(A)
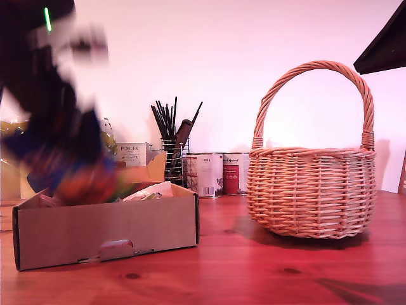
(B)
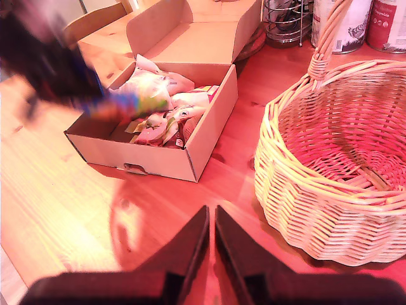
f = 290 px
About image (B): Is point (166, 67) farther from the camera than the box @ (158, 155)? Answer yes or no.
Yes
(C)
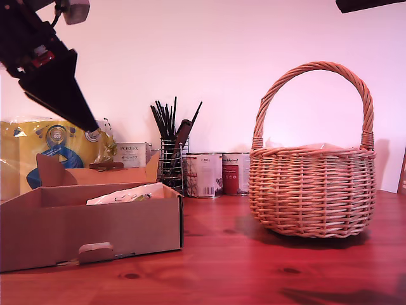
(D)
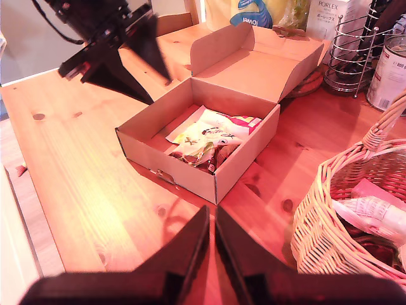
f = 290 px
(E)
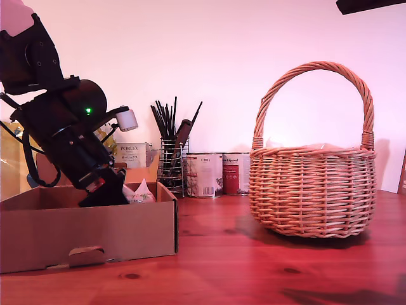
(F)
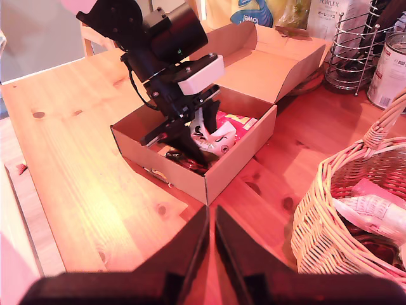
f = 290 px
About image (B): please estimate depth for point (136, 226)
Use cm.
36.2 cm, roughly.
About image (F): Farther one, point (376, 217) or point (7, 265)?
point (7, 265)
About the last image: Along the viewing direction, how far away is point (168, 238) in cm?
The depth is 39.0 cm.
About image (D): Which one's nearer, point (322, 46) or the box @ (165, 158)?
I'd say the box @ (165, 158).
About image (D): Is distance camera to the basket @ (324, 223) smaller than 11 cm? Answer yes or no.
No
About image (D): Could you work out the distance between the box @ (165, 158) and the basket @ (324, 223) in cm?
About 24.0 cm apart.
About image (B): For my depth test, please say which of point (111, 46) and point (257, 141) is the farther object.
Point (111, 46) is further.
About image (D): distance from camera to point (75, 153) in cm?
Around 52.7 cm.
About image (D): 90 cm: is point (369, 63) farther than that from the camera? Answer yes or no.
No
